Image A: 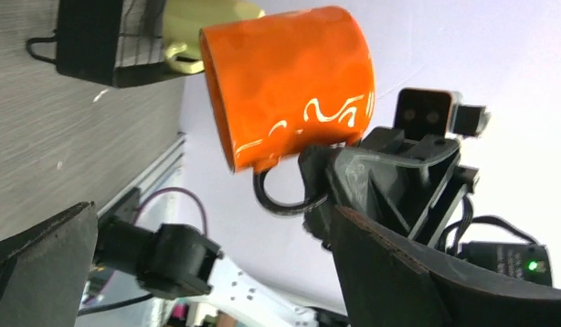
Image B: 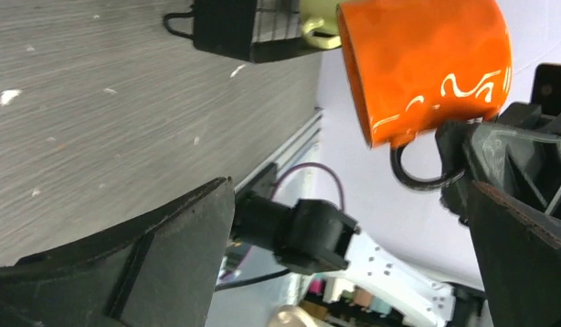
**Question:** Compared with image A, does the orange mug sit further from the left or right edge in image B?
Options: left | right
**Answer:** left

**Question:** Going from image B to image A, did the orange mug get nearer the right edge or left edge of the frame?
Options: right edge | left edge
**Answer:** left edge

